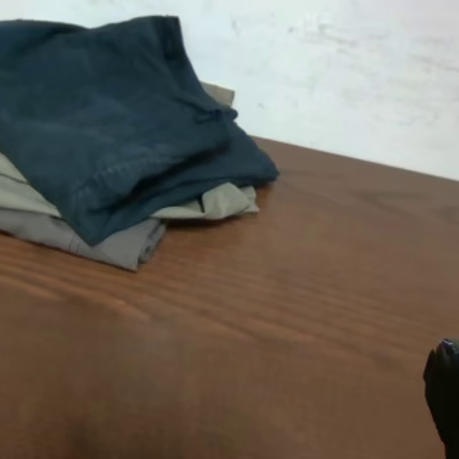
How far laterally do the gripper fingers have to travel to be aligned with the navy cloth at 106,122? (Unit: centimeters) 9.1 cm left, approximately.
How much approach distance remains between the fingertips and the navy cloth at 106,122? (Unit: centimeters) Roughly 32.7 cm.
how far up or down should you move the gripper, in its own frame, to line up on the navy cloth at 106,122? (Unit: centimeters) It's 4.5 cm down in the gripper's frame.
